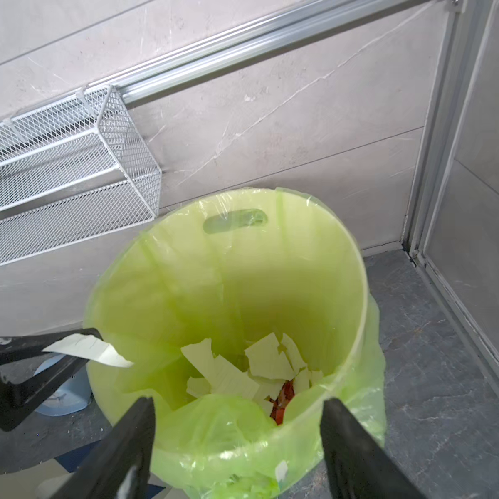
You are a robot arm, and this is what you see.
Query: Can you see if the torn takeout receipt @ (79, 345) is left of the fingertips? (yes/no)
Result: yes
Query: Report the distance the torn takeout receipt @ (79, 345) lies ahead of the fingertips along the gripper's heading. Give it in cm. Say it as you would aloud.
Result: seven centimetres
